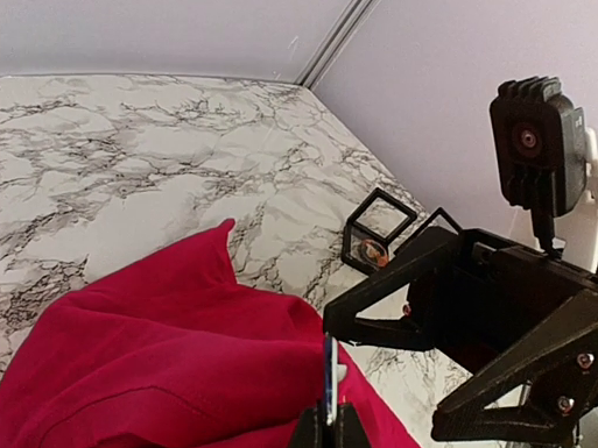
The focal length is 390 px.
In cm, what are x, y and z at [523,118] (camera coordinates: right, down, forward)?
(8.7, -4.1, 13.2)

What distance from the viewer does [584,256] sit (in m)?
0.159

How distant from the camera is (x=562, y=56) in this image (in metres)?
0.536

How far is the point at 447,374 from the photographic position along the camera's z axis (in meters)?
0.432

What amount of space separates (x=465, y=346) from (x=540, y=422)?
65 mm

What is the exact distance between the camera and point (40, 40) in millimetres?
387

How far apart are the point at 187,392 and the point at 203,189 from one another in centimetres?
28.9

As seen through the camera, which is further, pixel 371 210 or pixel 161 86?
pixel 371 210

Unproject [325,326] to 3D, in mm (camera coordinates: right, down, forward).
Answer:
(11, 42, 159)

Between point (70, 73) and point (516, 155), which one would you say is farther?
point (70, 73)

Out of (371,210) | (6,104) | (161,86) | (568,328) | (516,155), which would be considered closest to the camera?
(568,328)

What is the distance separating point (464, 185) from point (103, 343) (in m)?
0.667

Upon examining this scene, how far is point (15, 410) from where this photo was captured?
177 millimetres

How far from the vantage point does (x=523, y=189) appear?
0.482ft

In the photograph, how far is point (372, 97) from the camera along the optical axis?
783 mm

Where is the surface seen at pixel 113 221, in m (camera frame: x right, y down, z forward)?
(-0.170, -0.002, 0.336)

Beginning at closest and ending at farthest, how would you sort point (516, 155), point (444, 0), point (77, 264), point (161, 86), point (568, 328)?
point (568, 328), point (516, 155), point (77, 264), point (161, 86), point (444, 0)

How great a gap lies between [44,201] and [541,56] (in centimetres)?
75.5

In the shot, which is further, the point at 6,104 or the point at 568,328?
the point at 6,104

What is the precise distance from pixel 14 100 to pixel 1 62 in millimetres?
80

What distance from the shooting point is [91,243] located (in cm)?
30.7

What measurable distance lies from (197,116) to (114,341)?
36.8 cm

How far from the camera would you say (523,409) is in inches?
4.98
